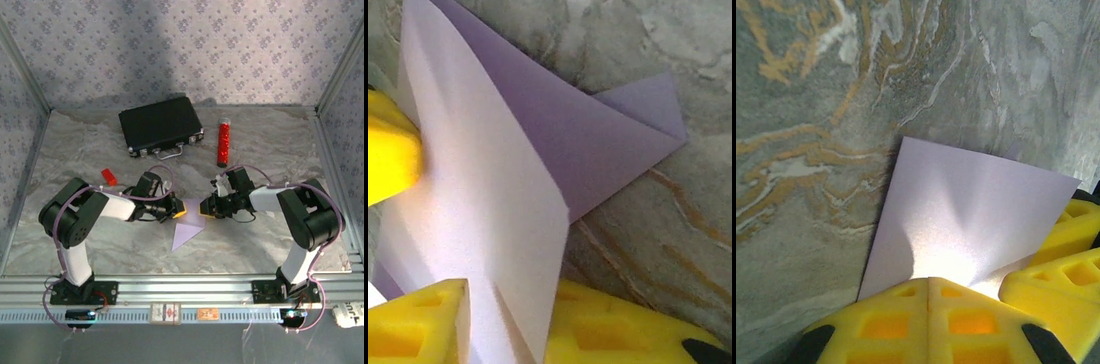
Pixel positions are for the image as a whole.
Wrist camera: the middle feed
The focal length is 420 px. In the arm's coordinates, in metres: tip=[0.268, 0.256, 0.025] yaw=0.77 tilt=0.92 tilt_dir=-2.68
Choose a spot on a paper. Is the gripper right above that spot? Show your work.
Paper: pixel (493, 179)
Spot straight below the gripper: (501, 295)
Gap right in the image ≈ -0.007 m
Gap up in the image ≈ 0.025 m
Image right, in the arm's axes = (cos(yaw), sin(yaw)) = (cos(0.77), sin(0.77)) = (0.718, 0.696)
Image up, in the arm's axes = (-sin(yaw), cos(yaw)) = (-0.696, 0.718)
Move = gap right × image right + gap up × image up = -0.007 × (0.718, 0.696) + 0.025 × (-0.696, 0.718) = (-0.022, 0.013) m
Goal = tip + move = (0.268, 0.256) + (-0.022, 0.013) = (0.246, 0.269) m
Length of the move = √((-0.022)² + 0.013²) = 0.026 m
Lined up (within 0.02 m)? 0.026 ≥ 0.02, so no
